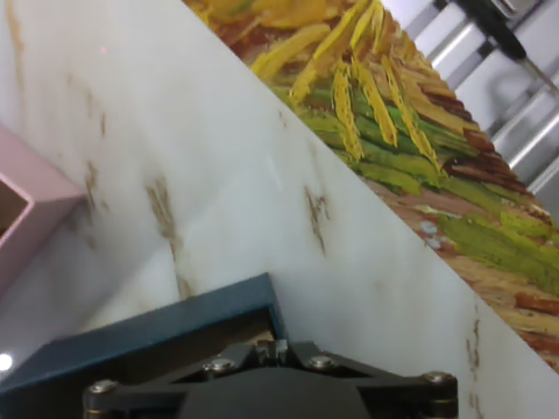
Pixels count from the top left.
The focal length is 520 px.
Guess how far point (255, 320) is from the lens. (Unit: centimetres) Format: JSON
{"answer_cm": 33.3}
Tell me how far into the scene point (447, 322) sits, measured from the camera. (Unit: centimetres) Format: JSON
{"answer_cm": 33.9}
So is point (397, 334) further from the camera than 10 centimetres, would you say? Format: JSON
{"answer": true}
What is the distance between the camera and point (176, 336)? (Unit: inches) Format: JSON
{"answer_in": 10.3}
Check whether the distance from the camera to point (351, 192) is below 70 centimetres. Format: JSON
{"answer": true}
